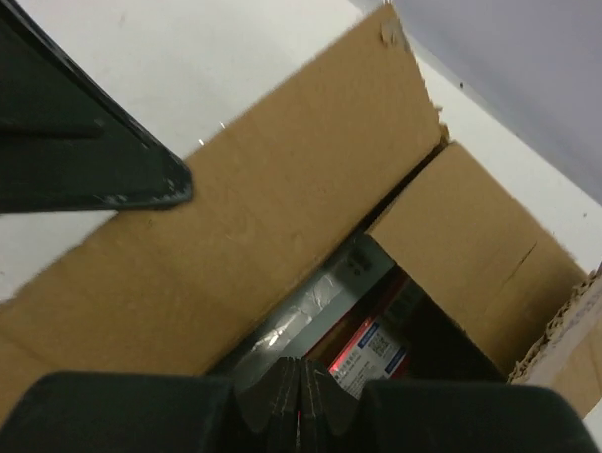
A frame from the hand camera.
Identify whichever of the red pack and the spot at (170, 291) lies farther from the camera.
Between the red pack and the spot at (170, 291), the greater distance from the camera belongs to the red pack.
How far is the spot at (390, 147) to the spot at (530, 62)? Round it.
Measured point to point, the spot at (390, 147) and the spot at (530, 62) are 33 centimeters apart.
